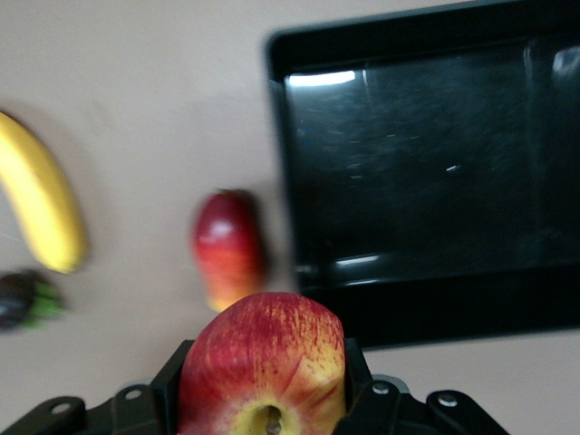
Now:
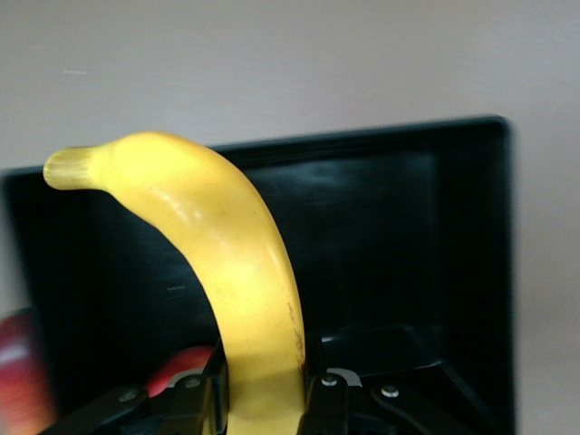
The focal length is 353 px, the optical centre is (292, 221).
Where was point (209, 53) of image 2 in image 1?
out of view
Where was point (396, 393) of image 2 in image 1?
on the gripper
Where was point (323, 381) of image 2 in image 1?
on the gripper
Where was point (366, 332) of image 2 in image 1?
[534, 221]
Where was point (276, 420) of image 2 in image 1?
out of view
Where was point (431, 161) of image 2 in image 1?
out of view
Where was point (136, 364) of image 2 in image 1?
[314, 248]
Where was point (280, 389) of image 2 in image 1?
out of view
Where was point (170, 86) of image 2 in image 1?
out of view
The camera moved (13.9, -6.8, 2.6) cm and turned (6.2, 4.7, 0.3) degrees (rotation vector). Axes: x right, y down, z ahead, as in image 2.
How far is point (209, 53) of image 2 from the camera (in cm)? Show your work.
Match in image 1: out of view, so can't triangulate
Estimated depth ≈ 28.6 cm
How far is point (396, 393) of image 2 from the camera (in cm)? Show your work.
Match in image 1: it moves with the camera, so can't triangulate
Estimated depth ≈ 10.7 cm
